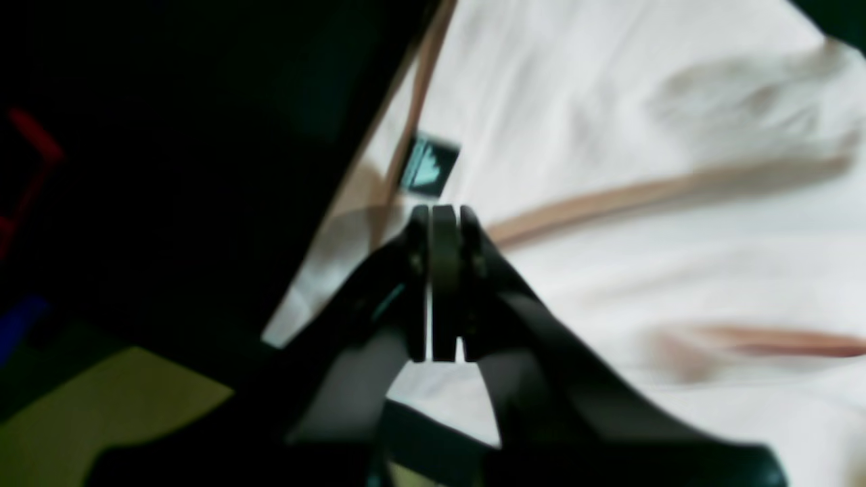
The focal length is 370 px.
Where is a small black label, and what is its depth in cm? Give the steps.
Location: (431, 157)
Endpoints: (418, 193), (437, 140)
Size in the image = √((437 − 418)² + (193 − 140)²) = 56 px
True size ≈ 2.0 cm
Depth = focal length × true size ÷ size in the image = 370 × 2.0 ÷ 56 = 13.2 cm
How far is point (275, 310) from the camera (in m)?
0.139
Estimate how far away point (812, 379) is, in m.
0.151
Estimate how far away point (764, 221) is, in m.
0.137
